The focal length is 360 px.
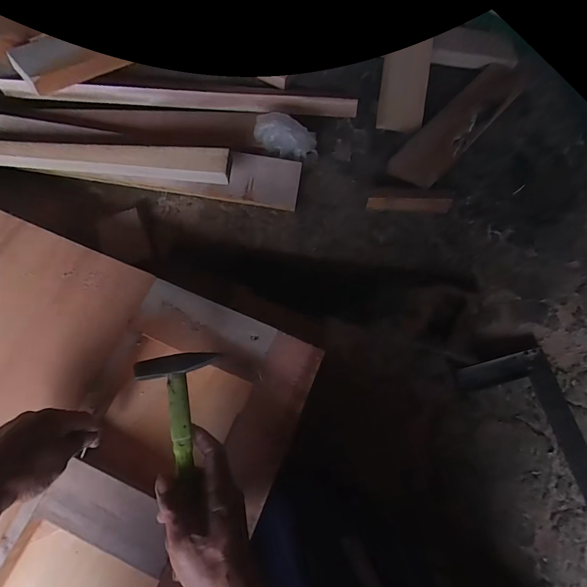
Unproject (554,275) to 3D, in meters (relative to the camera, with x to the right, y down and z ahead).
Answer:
(0.463, -0.032, 0.638)

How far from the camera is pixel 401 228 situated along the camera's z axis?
0.618m

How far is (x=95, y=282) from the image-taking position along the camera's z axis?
0.496 m

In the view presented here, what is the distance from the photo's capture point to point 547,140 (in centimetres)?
69.8

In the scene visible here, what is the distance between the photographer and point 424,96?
666mm

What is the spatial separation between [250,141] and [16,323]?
0.456 meters

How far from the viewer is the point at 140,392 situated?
487 millimetres

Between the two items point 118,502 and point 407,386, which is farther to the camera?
point 407,386

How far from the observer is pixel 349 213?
0.637 metres

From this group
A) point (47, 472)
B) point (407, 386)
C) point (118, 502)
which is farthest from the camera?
point (407, 386)

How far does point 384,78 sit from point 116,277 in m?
0.578

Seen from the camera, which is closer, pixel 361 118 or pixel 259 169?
pixel 259 169

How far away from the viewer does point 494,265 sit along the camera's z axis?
23.85 inches

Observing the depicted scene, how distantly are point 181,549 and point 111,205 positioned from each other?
54.5 cm

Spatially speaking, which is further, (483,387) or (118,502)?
(483,387)

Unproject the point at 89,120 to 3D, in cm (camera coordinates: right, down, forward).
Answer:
(-37.3, -31.7, 65.8)

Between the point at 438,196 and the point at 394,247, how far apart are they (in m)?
0.118

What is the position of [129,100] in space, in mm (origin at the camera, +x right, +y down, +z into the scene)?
(-300, -352, 655)

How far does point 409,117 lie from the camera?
66.5 centimetres

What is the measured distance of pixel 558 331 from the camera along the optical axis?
593 millimetres

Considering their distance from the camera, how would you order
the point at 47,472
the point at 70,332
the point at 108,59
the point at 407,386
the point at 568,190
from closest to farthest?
the point at 47,472, the point at 70,332, the point at 407,386, the point at 108,59, the point at 568,190

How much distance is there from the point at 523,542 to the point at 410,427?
217 millimetres

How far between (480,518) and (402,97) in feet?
2.282
